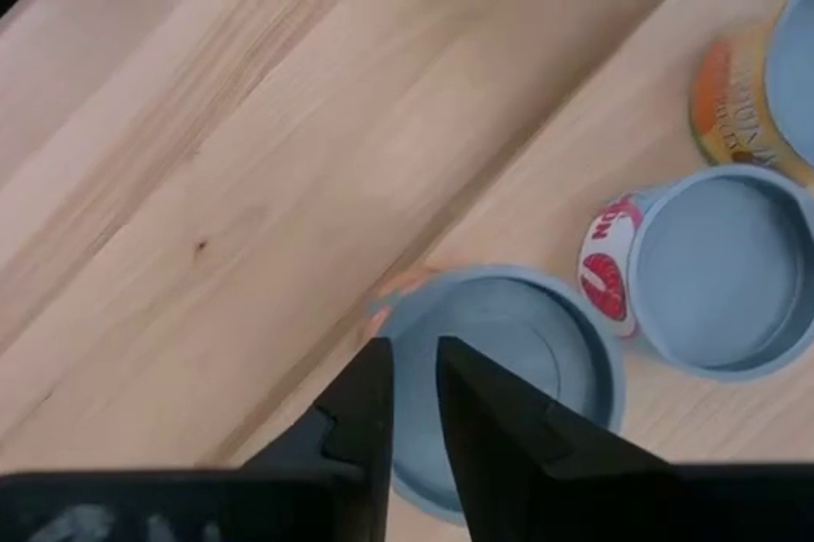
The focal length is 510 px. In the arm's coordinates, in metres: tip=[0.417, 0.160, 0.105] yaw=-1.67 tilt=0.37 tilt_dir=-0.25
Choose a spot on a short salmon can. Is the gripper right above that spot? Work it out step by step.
Short salmon can: at (706, 271)
Where the gripper would land: (403, 354)
Offset right in the image ~ 0.096 m
Offset up in the image ~ 0.022 m
Image right, in the arm's axes = (cos(yaw), sin(yaw)) = (cos(-1.67), sin(-1.67)) = (-0.099, -0.995)
Image up, in the arm's axes = (-sin(yaw), cos(yaw)) = (0.995, -0.099)
Move = offset right * image right + offset up * image up = 0.096 * (-0.099, -0.995) + 0.022 * (0.995, -0.099) = (0.012, -0.098) m
Goal = tip + move = (0.417, 0.160) + (0.012, -0.098) = (0.429, 0.062) m
Length of the move = sqrt(0.012**2 + (-0.098)**2) = 0.099 m
Lined up (within 0.02 m)? 0.099 >= 0.02, so no
